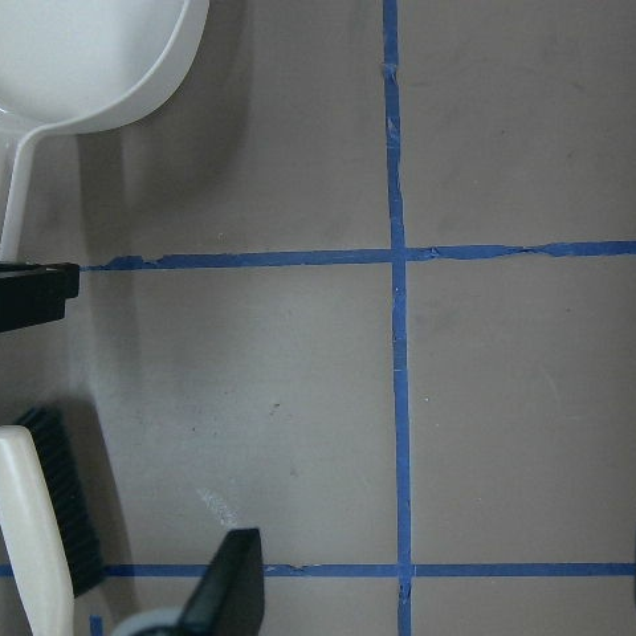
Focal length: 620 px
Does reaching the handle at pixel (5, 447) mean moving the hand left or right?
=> Left
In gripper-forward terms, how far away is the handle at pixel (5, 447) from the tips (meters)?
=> 0.251 meters
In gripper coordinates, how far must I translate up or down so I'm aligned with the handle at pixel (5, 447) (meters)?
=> 0.058 meters down
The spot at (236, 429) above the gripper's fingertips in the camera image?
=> Yes
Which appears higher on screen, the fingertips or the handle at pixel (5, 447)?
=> The handle at pixel (5, 447)
